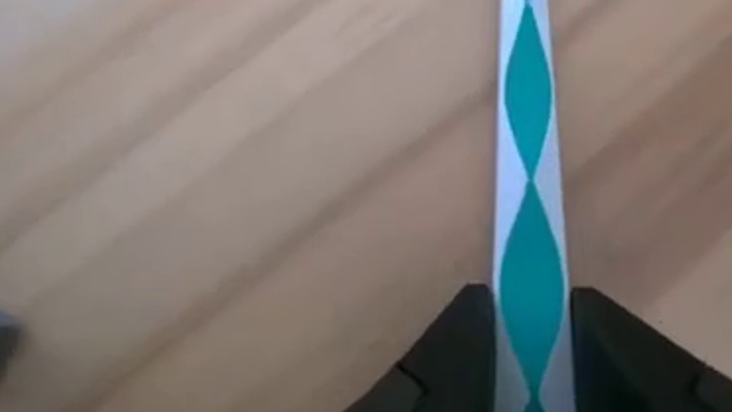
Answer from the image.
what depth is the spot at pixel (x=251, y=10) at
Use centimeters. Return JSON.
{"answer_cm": 12.6}
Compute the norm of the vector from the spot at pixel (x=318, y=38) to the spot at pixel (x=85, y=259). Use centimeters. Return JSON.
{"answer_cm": 5.6}
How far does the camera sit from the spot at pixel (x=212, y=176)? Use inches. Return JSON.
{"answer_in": 4.7}
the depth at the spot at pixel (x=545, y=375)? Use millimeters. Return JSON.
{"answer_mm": 92}
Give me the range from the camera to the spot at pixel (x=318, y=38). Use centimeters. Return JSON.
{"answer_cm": 12.1}
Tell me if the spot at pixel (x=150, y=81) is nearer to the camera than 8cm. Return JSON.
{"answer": false}
